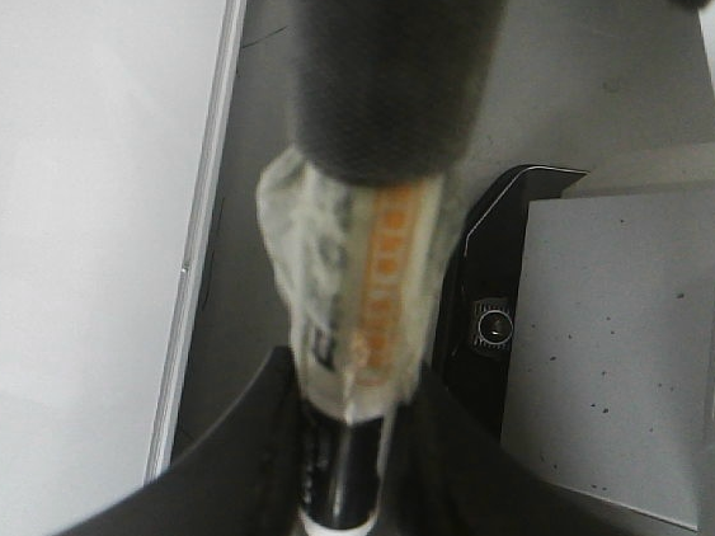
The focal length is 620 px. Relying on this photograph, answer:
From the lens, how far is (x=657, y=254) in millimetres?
613

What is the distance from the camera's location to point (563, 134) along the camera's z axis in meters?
1.093

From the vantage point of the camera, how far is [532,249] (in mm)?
853

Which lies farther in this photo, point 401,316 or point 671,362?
point 671,362

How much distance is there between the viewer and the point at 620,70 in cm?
109.8

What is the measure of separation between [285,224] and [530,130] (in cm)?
109.1

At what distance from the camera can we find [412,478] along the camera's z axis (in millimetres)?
87

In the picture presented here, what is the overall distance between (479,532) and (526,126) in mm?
1108

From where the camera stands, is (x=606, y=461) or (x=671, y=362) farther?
(x=606, y=461)

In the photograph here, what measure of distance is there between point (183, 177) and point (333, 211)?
0.354 metres

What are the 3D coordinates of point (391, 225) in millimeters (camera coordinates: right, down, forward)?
(4, -5, 67)

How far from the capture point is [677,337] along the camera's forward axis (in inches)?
22.50

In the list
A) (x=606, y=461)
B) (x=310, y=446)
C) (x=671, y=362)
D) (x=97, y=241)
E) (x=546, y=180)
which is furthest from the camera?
(x=546, y=180)

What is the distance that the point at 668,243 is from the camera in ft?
1.975

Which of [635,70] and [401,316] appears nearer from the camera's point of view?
[401,316]

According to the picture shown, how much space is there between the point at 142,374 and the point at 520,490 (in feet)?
1.152

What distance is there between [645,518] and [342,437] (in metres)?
0.594

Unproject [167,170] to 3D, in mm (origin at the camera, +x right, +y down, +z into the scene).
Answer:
(-119, -61, 387)

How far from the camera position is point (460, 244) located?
3.293 ft

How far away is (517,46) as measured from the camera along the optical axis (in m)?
1.113

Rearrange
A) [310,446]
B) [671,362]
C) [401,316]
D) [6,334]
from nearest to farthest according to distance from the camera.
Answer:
1. [401,316]
2. [310,446]
3. [6,334]
4. [671,362]

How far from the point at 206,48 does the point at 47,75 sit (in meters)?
0.115

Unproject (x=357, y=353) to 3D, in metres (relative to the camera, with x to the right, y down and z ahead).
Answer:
(0.000, 0.011, 0.081)
